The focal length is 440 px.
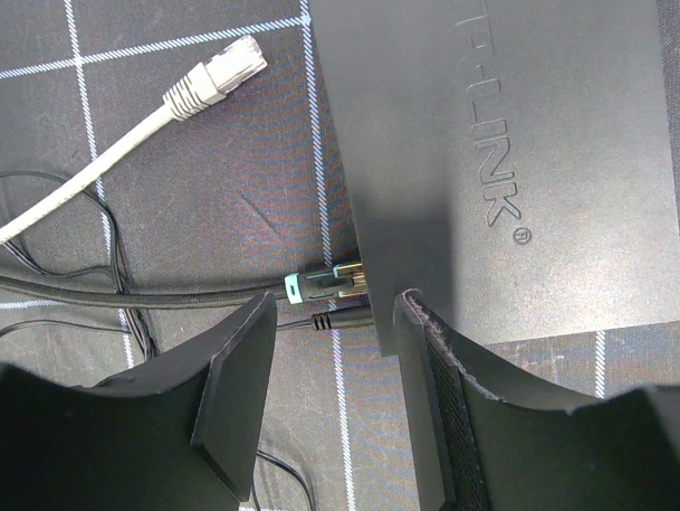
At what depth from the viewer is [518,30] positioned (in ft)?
0.430

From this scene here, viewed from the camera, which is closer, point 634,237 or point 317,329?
point 634,237

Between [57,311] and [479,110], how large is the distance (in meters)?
0.213

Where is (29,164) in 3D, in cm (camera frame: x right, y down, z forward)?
(-14.6, -4.3, 20.5)

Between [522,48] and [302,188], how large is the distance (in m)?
0.093

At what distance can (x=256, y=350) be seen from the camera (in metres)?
0.117

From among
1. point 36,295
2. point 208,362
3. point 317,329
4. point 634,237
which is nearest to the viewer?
point 208,362

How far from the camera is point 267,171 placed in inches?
7.14

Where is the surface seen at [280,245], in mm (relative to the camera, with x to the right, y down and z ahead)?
(-25, -4, 186)

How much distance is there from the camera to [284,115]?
0.577 feet

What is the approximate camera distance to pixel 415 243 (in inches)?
5.85

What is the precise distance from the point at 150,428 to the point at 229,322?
0.060 metres

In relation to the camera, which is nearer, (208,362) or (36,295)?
(208,362)

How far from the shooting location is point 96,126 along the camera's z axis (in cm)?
19.4

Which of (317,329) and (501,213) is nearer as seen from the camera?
(501,213)

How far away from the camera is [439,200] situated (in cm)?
14.5

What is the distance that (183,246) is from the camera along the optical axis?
19.5 centimetres

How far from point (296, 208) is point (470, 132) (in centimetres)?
7.6

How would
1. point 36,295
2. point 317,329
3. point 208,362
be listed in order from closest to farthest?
point 208,362
point 317,329
point 36,295

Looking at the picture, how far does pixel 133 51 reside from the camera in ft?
0.605

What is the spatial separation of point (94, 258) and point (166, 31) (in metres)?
0.107

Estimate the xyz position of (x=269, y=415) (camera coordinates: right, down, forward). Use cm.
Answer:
(-3.2, 7.4, 20.1)

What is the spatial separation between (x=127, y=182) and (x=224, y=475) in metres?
0.150
